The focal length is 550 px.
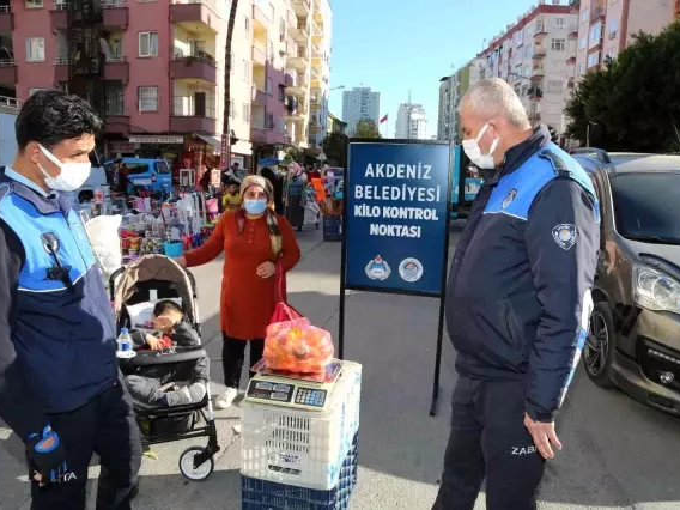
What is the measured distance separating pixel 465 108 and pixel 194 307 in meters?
2.58

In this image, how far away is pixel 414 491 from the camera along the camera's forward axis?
341 cm

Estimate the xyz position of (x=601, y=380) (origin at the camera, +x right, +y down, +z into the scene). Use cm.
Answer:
(231, 110, 486)

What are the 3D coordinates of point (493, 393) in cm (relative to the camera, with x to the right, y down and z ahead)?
(65, 59, 232)

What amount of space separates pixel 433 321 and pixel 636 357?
317 cm

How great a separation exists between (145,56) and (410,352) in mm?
32576

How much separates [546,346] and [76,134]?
2.01 meters

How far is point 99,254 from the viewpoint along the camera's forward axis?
183 inches

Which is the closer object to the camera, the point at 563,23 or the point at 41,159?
the point at 41,159

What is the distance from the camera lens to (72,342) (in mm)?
2140

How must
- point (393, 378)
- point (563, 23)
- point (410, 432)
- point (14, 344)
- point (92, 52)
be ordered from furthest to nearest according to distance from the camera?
point (563, 23), point (92, 52), point (393, 378), point (410, 432), point (14, 344)

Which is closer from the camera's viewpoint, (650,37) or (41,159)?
(41,159)

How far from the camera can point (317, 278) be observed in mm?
9432

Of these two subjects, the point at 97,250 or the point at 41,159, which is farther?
the point at 97,250

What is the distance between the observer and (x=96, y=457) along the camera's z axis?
3713mm

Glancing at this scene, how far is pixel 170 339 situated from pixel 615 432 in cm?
342

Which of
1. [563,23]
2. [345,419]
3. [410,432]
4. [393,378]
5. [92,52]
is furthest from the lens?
[563,23]

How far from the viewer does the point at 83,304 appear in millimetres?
2166

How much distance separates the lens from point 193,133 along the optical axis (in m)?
33.3

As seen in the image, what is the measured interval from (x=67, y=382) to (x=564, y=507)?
2.83 m

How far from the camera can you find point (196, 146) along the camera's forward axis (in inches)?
1388

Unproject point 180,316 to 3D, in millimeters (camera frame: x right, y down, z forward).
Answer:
(-1197, 461, 4065)

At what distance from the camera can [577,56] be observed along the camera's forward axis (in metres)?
69.8
